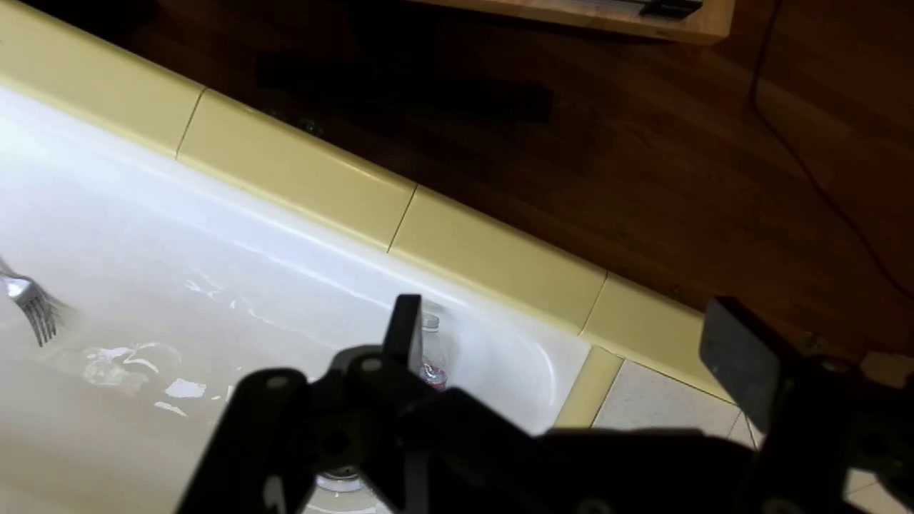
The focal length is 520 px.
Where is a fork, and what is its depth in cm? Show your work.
Location: (30, 297)
Edges: (14, 273), (53, 336)
Span in the image = sqrt((53 - 14)^2 + (336 - 273)^2) = 74 px
True span ≈ 7.6 cm
Depth = focal length * true span / span in the image = 520 * 7.6 / 74 = 53.4 cm
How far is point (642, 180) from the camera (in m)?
1.421
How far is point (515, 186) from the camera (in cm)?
140.5
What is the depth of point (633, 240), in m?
1.451
